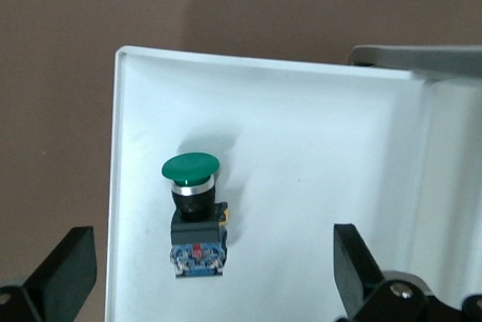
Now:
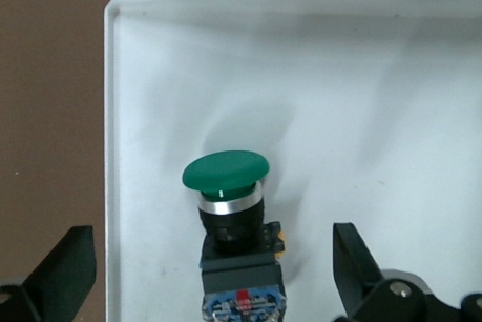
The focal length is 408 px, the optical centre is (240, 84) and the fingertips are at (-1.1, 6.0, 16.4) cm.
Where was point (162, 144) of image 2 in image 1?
[151, 144]
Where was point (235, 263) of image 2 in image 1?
[193, 227]
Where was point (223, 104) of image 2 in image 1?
[194, 120]
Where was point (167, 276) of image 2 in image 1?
[150, 233]
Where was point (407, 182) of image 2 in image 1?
[318, 181]
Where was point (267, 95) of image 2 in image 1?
[224, 117]
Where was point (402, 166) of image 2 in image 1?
[314, 171]
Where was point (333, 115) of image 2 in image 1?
[268, 133]
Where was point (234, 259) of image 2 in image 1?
[192, 224]
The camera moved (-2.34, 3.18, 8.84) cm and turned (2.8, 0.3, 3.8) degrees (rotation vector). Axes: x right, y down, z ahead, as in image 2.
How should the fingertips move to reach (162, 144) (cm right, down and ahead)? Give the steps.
In image 1: (151, 144)
Lens distortion: small
Corrected for the turn = (151, 144) rotated by (-2.8, -0.3, -3.8) degrees = (153, 171)
Disparity in y = 171 - 144 = 27 px
Pixels from centre = 171 - 84 = 87 px
Depth = (focal length * move down - pixels from centre * move ahead) / disparity = (408 * 3.18 - 87 * 8.84) / 27 = (1297.44 - 769.08) / 27 = 528.36 / 27 = 19.6 cm
Right of the camera = (x - centre x) * depth / focal length = (162 - 240) * 19.6 / 408 = -3.7 cm
Down from the camera = (y - centre y) * depth / focal length = (144 - 84) * 19.6 / 408 = 2.9 cm
From the fingertips = (right, down, depth) - fingertips = (-3.7, 2.9, 19.6) - (-1.1, 6.0, 16.4) = (-2.6, -3.1, 3.2) cm
Between the fingers? no
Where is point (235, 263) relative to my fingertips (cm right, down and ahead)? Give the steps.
In image 1: (193, 227)
Lens distortion: small
Corrected for the turn = (193, 227) rotated by (-2.8, -0.3, -3.8) degrees = (200, 253)
Disparity in x = 200 - 235 = -35 px
Pixels from centre = 200 - 240 = -40 px
Depth = (focal length * move right - pixels from centre * move ahead) / disparity = (408 * (-2.34) - (-40) * 8.84) / (-35) = (-954.72 - (-353.6)) / (-35) = -601.12 / (-35) = 17.2 cm
Right of the camera = (x - centre x) * depth / focal length = (235 - 240) * 17.2 / 408 = -0.2 cm
Down from the camera = (y - centre y) * depth / focal length = (263 - 84) * 17.2 / 408 = 7.5 cm
From the fingertips = (right, down, depth) - fingertips = (-0.2, 7.5, 17.2) - (-1.1, 6.0, 16.4) = (0.9, 1.5, 0.8) cm
Between the fingers? maybe
